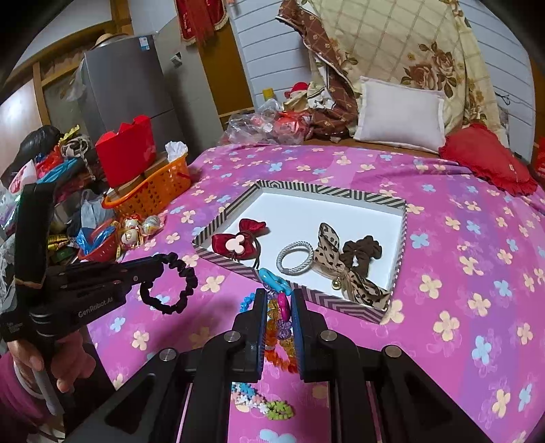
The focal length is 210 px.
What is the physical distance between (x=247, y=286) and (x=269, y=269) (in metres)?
0.044

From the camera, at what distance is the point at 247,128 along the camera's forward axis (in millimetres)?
907

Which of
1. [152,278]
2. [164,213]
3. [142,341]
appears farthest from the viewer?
[164,213]

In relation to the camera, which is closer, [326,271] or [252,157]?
[326,271]

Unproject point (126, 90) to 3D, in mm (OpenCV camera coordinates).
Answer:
(-988, -1019, 861)

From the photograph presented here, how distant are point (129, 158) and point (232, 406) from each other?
641mm

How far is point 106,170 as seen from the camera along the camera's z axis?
1.455 feet

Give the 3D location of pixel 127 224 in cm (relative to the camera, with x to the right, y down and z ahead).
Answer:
(-41.0, -5.0, 48.5)

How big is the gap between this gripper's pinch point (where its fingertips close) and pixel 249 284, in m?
0.188

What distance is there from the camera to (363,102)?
754mm

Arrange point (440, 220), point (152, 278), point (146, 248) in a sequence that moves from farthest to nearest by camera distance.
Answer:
point (146, 248) → point (440, 220) → point (152, 278)

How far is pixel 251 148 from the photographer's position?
2.759ft

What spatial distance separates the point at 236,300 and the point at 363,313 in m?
0.175

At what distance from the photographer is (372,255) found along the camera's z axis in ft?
0.936

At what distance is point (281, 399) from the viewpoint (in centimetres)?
18.0

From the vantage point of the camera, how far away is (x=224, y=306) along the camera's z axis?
29.0cm

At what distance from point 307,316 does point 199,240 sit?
0.323 meters

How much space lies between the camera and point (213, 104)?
1276 mm

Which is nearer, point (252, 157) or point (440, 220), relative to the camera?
point (440, 220)

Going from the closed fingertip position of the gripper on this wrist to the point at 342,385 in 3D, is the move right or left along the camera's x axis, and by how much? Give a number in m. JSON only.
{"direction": "right", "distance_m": 0.019}

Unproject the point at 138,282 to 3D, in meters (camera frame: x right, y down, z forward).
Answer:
(-0.128, 0.038, 0.167)

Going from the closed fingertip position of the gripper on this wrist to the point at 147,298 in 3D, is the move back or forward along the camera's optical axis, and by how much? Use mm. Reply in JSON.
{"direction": "forward", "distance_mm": 55}

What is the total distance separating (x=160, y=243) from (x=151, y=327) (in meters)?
0.233

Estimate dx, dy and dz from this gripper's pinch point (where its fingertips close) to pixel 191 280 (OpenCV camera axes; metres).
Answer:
(-0.088, 0.004, 0.078)

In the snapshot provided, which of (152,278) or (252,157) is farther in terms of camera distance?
(252,157)

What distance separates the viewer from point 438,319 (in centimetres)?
19.2

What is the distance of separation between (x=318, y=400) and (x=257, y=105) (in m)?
1.452
